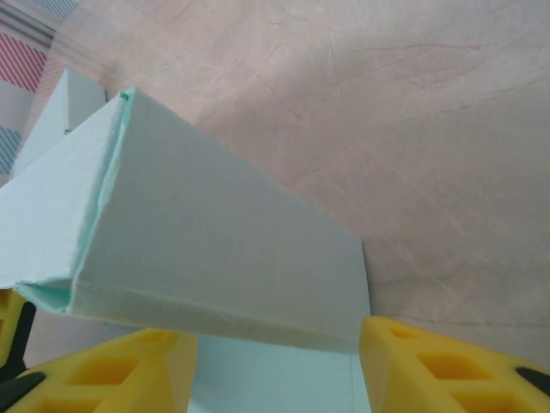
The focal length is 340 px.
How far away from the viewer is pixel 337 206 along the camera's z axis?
14.7 cm

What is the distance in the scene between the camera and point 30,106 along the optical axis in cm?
68.1

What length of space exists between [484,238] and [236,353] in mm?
118

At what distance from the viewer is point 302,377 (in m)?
0.138

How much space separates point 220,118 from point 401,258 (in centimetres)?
14.7

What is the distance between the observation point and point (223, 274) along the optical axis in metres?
0.073

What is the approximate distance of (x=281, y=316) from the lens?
3.32 inches

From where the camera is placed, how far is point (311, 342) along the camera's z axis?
9.5 cm

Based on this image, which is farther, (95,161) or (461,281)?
(461,281)

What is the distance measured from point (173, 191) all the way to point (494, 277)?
0.099 meters

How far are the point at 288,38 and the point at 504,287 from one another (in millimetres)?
165

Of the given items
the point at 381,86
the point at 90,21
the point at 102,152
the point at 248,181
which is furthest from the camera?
the point at 90,21

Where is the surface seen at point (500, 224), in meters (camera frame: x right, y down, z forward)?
(0.073, 0.005, 0.106)

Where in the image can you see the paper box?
(216, 249)

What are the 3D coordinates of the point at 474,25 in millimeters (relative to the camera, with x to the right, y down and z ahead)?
(77, -69, 126)

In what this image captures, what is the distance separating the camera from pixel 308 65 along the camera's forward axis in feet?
0.585

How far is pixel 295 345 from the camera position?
9.1 cm

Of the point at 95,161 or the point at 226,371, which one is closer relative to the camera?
the point at 95,161
